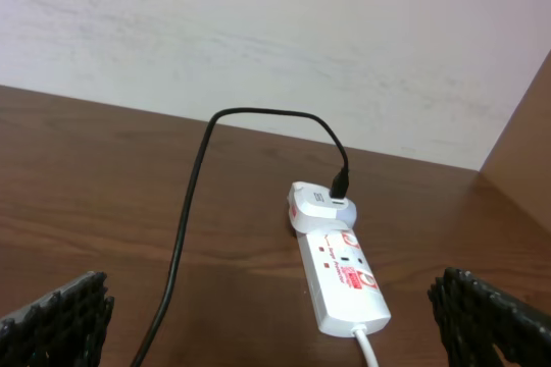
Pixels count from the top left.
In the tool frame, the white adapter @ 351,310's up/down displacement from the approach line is 143 millimetres down.
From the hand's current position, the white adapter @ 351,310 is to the right.
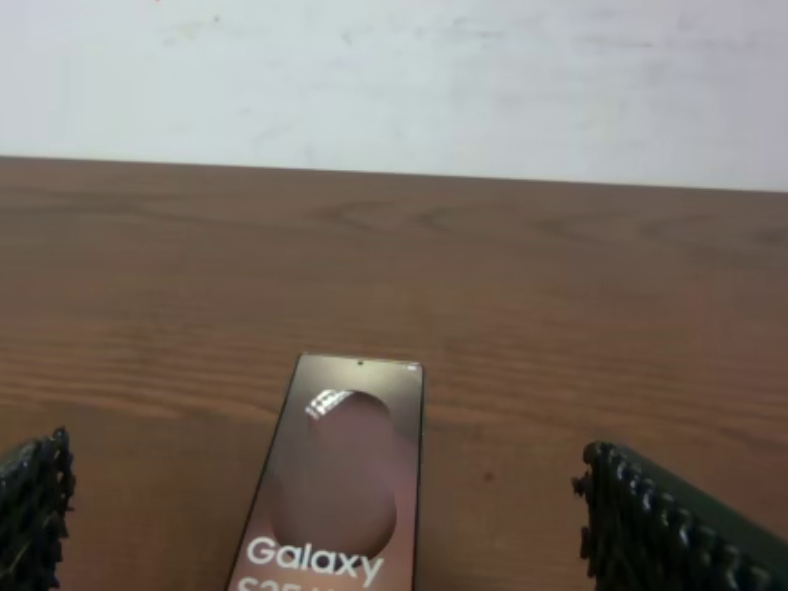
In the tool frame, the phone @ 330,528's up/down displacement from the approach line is 146 millimetres down.
